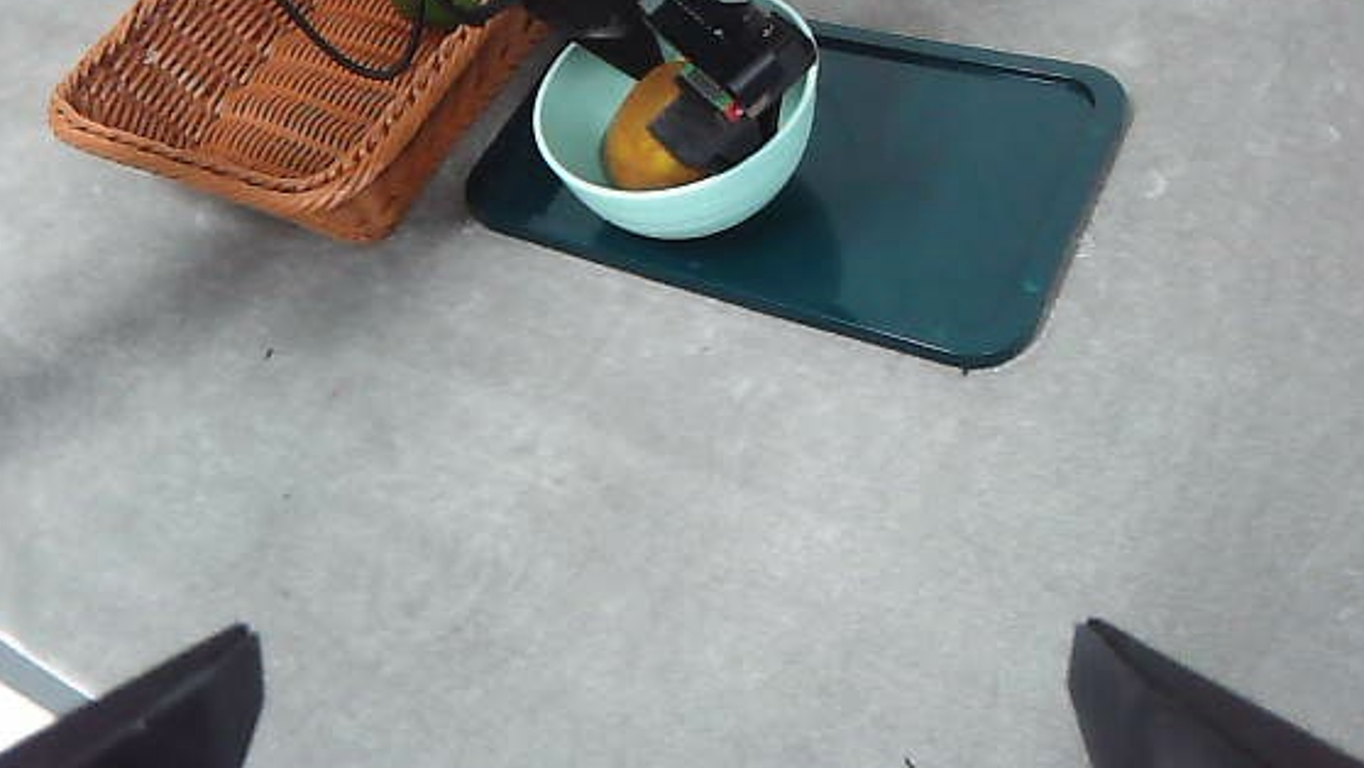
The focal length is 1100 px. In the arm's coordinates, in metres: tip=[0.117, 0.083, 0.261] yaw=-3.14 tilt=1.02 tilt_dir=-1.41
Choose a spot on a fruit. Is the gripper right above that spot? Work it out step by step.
Fruit: at (639, 133)
Spot straight below the gripper: below the picture
Error right in the picture: about -0.059 m
Error up in the picture: about 0.308 m
Picture right, in the arm's axes = (cos(yaw), sin(yaw)) = (cos(-3.14), sin(-3.14)) = (-1.000, -0.002)
Picture up, in the arm's axes = (-sin(yaw), cos(yaw)) = (0.002, -1.000)
Move = error right * picture right + error up * picture up = -0.059 * (-1.000, -0.002) + 0.308 * (0.002, -1.000) = (0.060, -0.308) m
Goal = tip + move = (0.117, 0.083) + (0.060, -0.308) = (0.177, -0.225) m
Length of the move = sqrt(0.060^2 + (-0.308)^2) = 0.314 m
Lined up (within 0.02 m)? 0.314 >= 0.02, so no
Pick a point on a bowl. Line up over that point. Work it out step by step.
Bowl: at (710, 204)
Spot straight below the gripper: below the picture
Error right in the picture: about -0.031 m
Error up in the picture: about 0.265 m
Picture right, in the arm's axes = (cos(yaw), sin(yaw)) = (cos(-3.14), sin(-3.14)) = (-1.000, -0.002)
Picture up, in the arm's axes = (-sin(yaw), cos(yaw)) = (0.002, -1.000)
Move = error right * picture right + error up * picture up = -0.031 * (-1.000, -0.002) + 0.265 * (0.002, -1.000) = (0.032, -0.265) m
Goal = tip + move = (0.117, 0.083) + (0.032, -0.265) = (0.149, -0.182) m
Length of the move = sqrt(0.032^2 + (-0.265)^2) = 0.267 m
Lined up before moving (within 0.02 m)? 0.267 >= 0.02, so no
